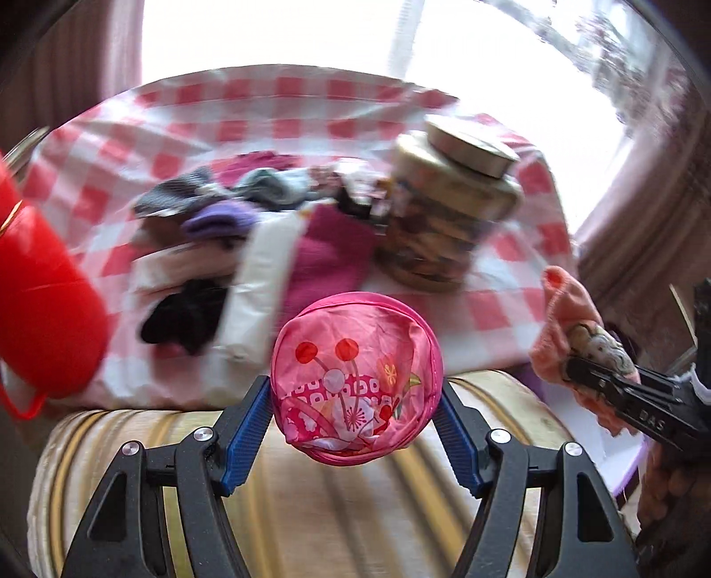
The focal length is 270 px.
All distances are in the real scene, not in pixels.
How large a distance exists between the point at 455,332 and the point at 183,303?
0.847 ft

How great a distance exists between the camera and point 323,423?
9.4 centimetres

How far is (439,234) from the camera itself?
25.1cm

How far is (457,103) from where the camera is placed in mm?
491

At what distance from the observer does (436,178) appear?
200 mm

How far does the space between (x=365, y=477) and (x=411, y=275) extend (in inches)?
8.32

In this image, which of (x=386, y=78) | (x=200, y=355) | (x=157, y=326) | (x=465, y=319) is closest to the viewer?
(x=157, y=326)

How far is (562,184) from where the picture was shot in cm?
81.3

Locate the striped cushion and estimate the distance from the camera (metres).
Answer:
(310,511), 0.114 metres

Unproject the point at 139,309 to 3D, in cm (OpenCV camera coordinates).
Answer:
(-22.0, 0.2, 22.4)

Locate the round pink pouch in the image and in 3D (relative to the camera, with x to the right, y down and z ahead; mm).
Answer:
[356, 378], at (2, 26, 97)

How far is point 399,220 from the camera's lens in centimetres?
25.9

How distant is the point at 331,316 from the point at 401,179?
0.17 m

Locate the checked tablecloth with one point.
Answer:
(249, 106)

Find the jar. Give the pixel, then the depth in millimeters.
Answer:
[444, 213], 231 millimeters

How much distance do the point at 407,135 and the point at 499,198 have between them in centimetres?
10.6

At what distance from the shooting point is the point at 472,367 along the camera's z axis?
0.839ft

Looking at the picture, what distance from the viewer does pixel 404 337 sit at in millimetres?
105

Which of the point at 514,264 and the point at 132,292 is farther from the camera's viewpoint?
the point at 514,264

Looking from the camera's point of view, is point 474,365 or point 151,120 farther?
point 151,120

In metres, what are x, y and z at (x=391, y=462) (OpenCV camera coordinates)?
(0.023, 0.088, 0.138)
